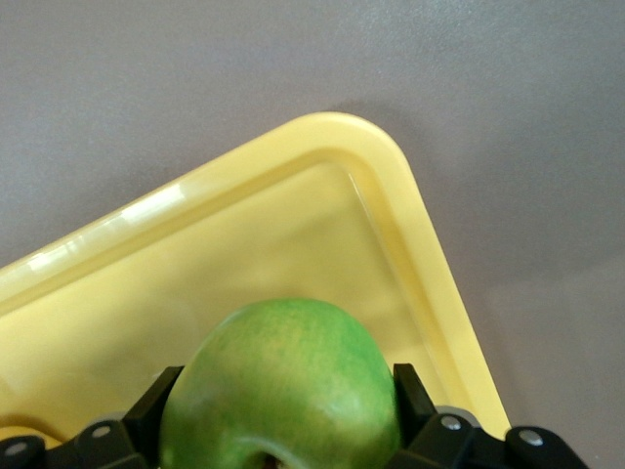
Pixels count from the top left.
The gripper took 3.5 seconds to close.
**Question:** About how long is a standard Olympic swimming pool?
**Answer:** About 50 metres

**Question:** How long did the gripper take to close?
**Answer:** The gripper took 3.5 seconds to close.

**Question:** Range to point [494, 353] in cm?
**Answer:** 22.0 cm

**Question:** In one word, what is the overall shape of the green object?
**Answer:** Round

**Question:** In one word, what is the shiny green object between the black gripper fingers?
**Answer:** Apple

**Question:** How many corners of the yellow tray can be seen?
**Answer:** Just one corner

